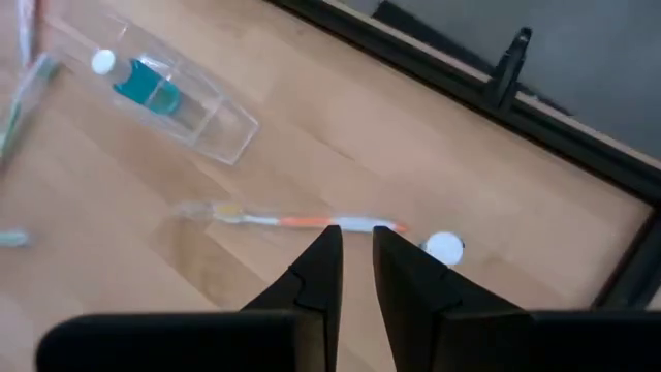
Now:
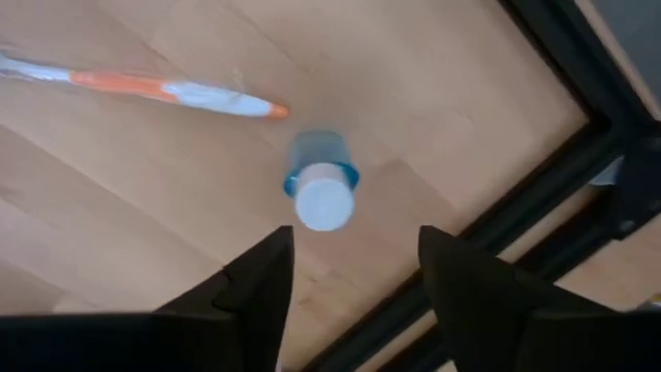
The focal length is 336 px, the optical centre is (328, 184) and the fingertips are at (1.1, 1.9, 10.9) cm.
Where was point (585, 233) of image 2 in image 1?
out of view
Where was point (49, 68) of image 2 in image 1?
[265, 218]
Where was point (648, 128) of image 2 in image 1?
out of view
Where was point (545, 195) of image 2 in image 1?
[646, 270]
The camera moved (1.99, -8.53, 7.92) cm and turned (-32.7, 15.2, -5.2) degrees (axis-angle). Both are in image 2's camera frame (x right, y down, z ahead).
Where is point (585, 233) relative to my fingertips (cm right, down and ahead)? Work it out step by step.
In image 1: out of view, so can't triangulate
Depth: about 23.1 cm
Right of the camera = (x - centre x) * depth / focal length = (585 - 328) * 23.1 / 336 = 17.7 cm
Down from the camera = (y - centre y) * depth / focal length = (233 - 184) * 23.1 / 336 = 3.4 cm
Offset = (right, down, depth) - fingertips = (17.7, 3.4, 23.1) - (1.1, 1.9, 10.9) = (16.6, 1.5, 12.2) cm
Between the fingers? no
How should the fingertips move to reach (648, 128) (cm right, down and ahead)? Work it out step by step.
In image 1: out of view, so can't triangulate
Depth: about 20.2 cm
Right of the camera: about 19.4 cm
Down from the camera: about -3.4 cm
Offset = (right, down, depth) - fingertips = (19.4, -3.4, 20.2) - (1.1, 1.9, 10.9) = (18.3, -5.3, 9.3) cm
Between the fingers? no
